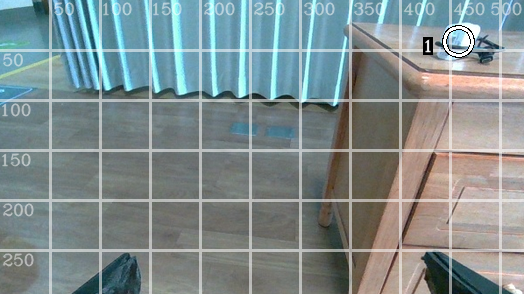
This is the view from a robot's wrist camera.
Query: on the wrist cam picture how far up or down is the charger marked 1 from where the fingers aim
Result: 2.2 cm up
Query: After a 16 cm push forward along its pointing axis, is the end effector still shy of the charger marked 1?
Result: Yes
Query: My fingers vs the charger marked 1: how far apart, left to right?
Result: 24.6 cm right
